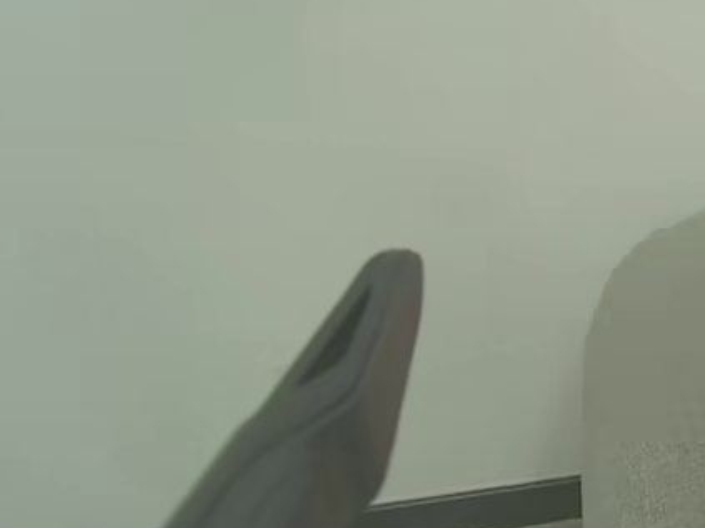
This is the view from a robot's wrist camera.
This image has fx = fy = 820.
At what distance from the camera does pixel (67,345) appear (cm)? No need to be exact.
I'd say 75 cm.
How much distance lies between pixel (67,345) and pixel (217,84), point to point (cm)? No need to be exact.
It's about 28 cm.
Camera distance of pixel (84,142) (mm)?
Its depth is about 646 mm.
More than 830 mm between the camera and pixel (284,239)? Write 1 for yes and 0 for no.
0
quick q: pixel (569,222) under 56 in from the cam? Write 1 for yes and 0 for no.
1
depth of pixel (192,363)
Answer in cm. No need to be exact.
73 cm from the camera.
